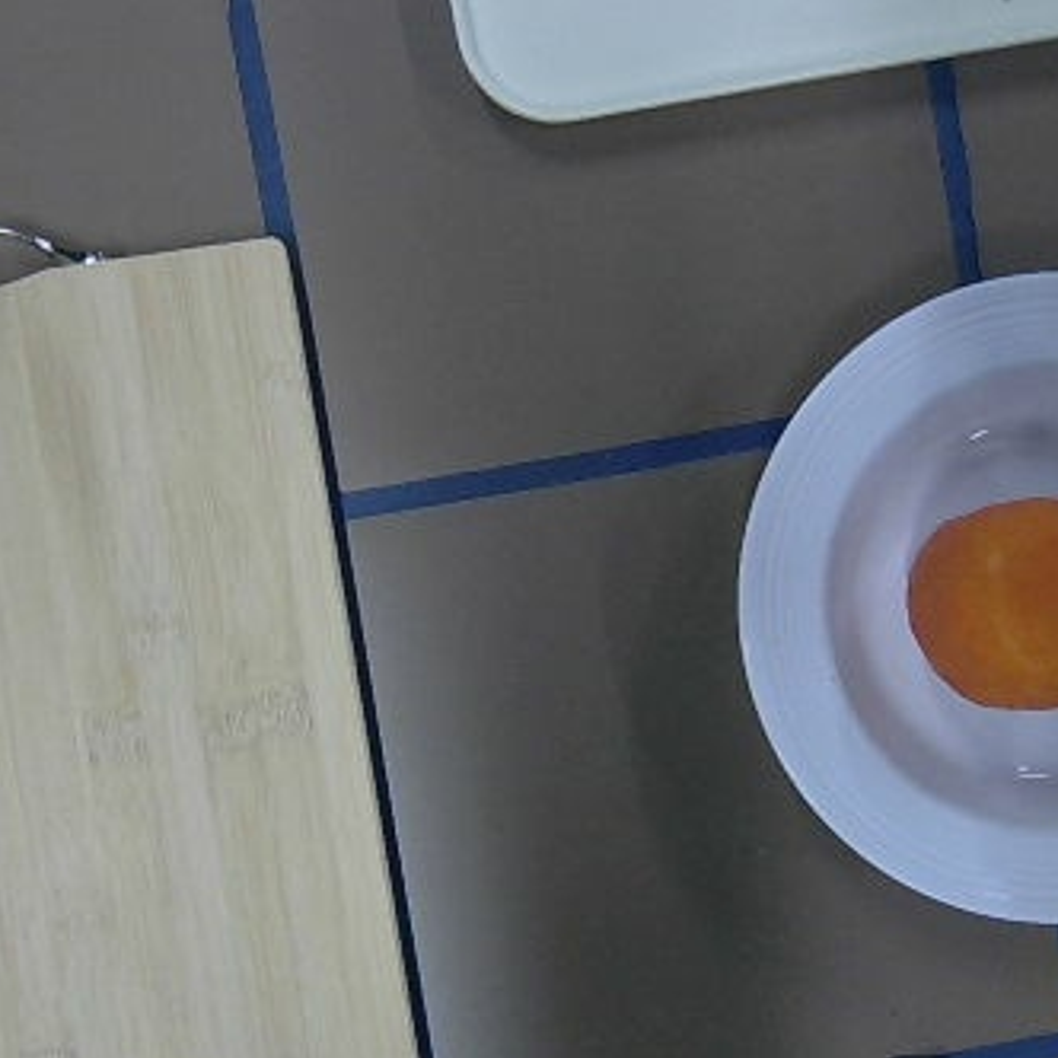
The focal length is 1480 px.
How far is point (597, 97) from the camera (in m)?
0.520
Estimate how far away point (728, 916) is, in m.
0.534
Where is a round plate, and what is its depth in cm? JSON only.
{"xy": [849, 740], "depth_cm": 50.8}
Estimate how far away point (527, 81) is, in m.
0.519
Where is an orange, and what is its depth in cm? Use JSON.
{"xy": [1027, 603], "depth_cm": 46.4}
